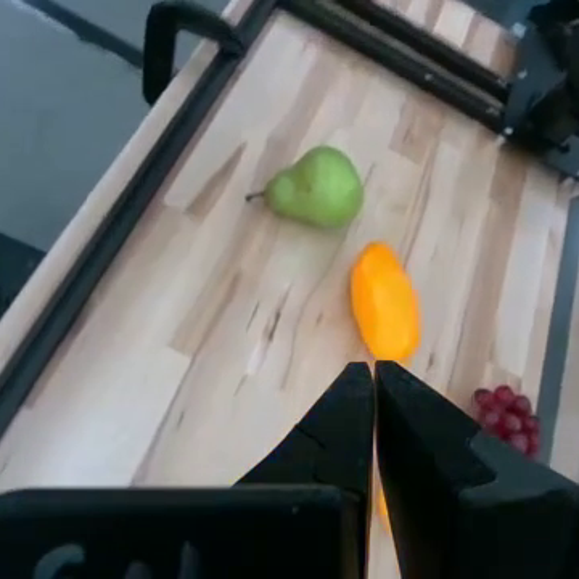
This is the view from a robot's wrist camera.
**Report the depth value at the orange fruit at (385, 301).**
0.460 metres.

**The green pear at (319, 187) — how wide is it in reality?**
0.077 metres.

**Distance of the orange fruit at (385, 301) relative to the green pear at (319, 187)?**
0.117 metres.

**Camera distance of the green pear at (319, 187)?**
0.466 metres.

